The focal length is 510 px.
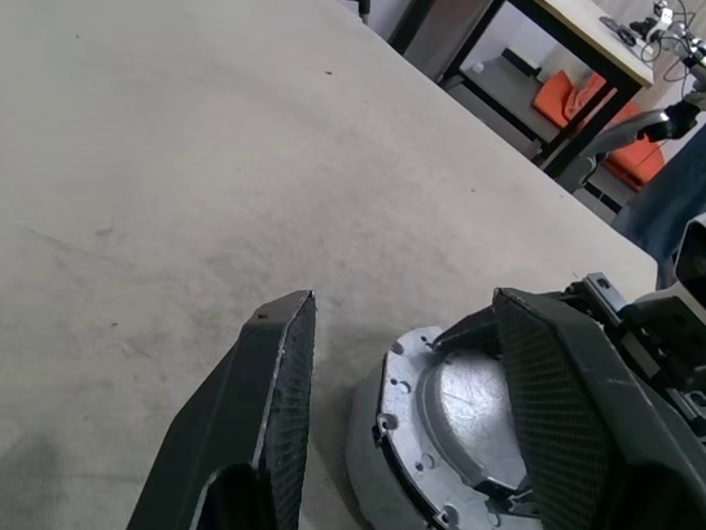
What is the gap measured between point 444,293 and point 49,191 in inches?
8.10

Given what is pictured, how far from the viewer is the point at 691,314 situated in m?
0.204

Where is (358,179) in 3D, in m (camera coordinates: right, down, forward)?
(0.003, -0.056, 0.334)

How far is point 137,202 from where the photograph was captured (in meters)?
0.229

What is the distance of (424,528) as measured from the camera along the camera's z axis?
0.168 m

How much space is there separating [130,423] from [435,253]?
209 millimetres

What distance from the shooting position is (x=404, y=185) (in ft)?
1.180

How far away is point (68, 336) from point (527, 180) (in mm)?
419

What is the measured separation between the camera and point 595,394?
0.065 metres

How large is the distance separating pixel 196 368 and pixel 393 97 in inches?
13.05

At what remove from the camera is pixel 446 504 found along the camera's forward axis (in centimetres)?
16.9

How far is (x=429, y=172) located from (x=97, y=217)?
0.248 metres

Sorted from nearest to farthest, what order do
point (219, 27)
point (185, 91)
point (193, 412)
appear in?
point (193, 412), point (185, 91), point (219, 27)

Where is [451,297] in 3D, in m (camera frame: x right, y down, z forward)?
(0.058, 0.019, 0.302)

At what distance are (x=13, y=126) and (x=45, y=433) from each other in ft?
0.462

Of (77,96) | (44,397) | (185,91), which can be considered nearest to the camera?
(44,397)

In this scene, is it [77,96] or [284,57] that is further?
[284,57]

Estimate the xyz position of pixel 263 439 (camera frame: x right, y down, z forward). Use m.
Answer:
(-0.011, 0.022, 0.064)

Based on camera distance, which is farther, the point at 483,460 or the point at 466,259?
the point at 466,259

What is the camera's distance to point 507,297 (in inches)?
4.18

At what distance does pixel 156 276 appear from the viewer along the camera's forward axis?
20.9cm

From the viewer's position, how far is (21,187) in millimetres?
204

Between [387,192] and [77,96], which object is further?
[387,192]
